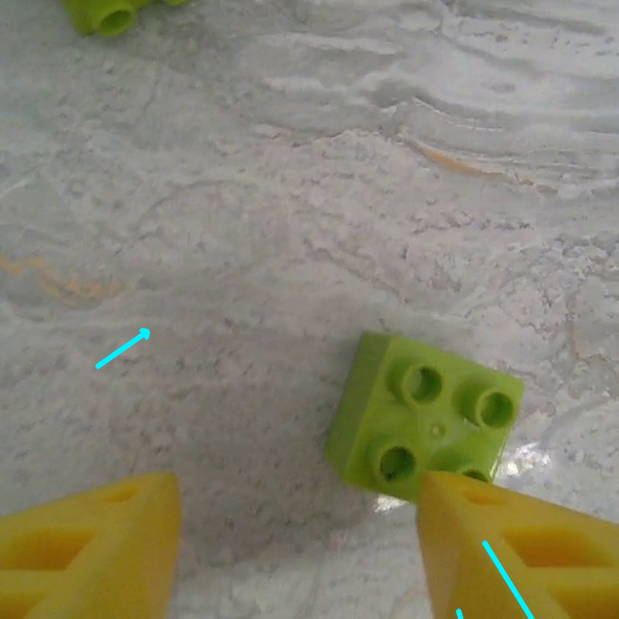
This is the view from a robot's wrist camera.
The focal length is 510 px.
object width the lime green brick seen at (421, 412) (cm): 3.6
